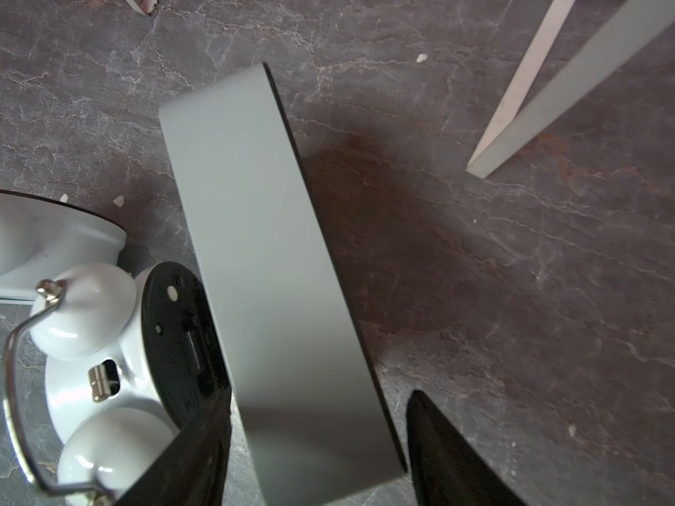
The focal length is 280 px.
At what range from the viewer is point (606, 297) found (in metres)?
0.18

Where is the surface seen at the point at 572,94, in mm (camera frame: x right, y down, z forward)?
(83, -53, 107)

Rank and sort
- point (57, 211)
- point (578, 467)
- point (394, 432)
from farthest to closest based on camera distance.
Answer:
point (578, 467)
point (57, 211)
point (394, 432)

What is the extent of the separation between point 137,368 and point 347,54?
219mm

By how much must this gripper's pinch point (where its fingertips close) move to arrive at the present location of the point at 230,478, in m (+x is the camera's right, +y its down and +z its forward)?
(-0.062, 0.086, 0.084)

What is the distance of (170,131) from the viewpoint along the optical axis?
0.09m

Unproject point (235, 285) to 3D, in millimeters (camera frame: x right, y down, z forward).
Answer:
(-32, 9, 87)

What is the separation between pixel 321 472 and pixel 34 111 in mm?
328

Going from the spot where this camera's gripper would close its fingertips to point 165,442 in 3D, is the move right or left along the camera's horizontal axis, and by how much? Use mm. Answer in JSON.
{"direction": "left", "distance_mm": 57}

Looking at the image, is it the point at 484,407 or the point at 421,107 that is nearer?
the point at 484,407

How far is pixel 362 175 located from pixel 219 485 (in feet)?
0.55

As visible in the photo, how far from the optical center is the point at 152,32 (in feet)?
0.71

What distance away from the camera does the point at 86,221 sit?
14.5cm

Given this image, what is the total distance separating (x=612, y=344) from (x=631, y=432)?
0.145ft

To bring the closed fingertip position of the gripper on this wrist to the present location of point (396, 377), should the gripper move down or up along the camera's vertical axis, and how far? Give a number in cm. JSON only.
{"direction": "down", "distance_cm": 2.3}

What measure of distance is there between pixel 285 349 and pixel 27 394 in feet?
0.81

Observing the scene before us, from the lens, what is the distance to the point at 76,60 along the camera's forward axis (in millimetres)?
217

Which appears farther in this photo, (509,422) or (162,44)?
(162,44)

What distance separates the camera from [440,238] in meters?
0.19

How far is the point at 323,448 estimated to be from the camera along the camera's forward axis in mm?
83

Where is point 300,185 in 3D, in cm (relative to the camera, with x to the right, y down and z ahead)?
(-1.2, -2.0, 9.1)

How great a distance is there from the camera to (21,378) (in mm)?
193

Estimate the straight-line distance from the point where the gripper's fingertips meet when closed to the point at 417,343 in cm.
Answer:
10.4

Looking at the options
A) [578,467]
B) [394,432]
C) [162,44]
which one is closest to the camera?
[394,432]

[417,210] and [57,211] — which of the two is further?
[417,210]

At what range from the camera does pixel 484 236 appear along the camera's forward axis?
0.615ft
